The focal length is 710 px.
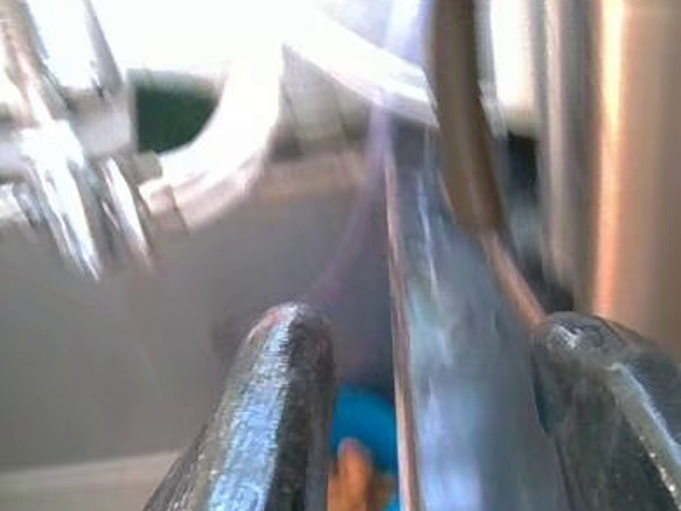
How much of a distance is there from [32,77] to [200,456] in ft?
0.764

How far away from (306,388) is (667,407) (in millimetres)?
37

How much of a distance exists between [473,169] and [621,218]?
6.3 centimetres

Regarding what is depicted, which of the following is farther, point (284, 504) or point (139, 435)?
point (139, 435)

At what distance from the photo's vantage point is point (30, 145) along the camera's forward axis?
0.840 feet

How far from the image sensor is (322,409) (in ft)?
0.244

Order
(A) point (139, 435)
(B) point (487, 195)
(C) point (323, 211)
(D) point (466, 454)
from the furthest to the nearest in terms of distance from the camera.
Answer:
1. (A) point (139, 435)
2. (C) point (323, 211)
3. (B) point (487, 195)
4. (D) point (466, 454)

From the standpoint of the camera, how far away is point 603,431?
0.072 metres

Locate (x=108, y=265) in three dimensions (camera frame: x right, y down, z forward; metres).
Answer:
(-0.089, 0.004, 0.267)

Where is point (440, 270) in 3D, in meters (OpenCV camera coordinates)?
(0.041, 0.006, 0.286)

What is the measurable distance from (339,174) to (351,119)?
4.2 cm

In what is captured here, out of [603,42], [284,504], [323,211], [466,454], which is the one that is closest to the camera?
[284,504]

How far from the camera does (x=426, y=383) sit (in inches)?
8.82

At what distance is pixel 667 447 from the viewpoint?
0.063 m

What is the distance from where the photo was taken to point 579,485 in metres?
0.079

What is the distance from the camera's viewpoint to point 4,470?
559mm

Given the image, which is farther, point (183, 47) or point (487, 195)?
point (183, 47)

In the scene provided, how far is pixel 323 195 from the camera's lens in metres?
0.430

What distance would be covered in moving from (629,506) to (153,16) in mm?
432

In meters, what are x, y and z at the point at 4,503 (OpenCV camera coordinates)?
(-0.274, 0.202, 0.557)

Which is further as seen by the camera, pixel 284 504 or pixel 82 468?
pixel 82 468

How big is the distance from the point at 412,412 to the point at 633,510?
149 mm

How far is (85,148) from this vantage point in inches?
10.62
